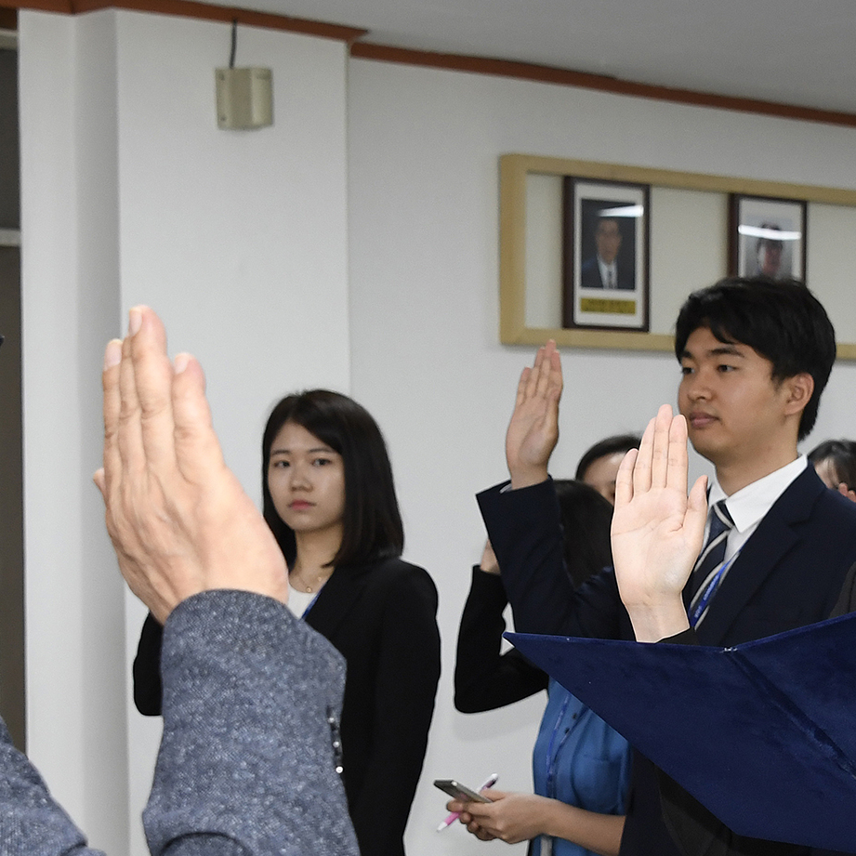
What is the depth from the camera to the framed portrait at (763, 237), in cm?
663.7
